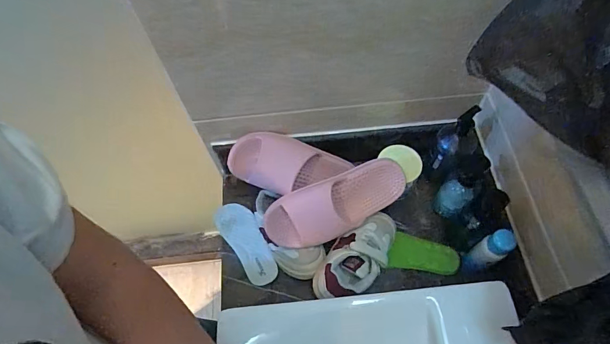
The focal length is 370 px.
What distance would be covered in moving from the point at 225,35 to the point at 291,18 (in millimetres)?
89

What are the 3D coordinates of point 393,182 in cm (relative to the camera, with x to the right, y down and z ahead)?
(14.9, 1.8, 62.0)

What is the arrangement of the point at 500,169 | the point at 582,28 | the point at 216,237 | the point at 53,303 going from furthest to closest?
1. the point at 216,237
2. the point at 500,169
3. the point at 582,28
4. the point at 53,303

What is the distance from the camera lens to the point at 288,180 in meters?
0.673

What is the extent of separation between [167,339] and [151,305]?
0.042 m

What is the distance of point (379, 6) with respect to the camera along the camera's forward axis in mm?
455

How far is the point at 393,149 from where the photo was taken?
0.673 metres

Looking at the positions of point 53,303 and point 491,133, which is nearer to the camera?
point 53,303

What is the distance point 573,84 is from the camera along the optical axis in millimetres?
324

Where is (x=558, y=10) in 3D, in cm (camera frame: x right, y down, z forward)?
(20.4, -12.9, 29.9)

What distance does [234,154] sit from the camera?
66.3 cm

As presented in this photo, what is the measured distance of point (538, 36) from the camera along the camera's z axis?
1.034ft

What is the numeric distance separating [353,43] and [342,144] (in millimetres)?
227

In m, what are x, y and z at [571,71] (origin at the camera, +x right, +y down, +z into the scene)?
(0.230, -0.086, 0.319)

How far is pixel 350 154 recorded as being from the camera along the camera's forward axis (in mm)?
720

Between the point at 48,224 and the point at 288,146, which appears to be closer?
the point at 48,224

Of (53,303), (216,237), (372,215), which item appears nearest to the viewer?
(53,303)

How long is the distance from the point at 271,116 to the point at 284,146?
6.2 centimetres

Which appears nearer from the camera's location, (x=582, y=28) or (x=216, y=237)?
(x=582, y=28)

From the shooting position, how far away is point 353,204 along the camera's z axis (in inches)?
24.90

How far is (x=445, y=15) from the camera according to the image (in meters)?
0.474

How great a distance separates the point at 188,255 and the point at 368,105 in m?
0.876

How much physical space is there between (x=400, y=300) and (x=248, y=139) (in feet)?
1.201
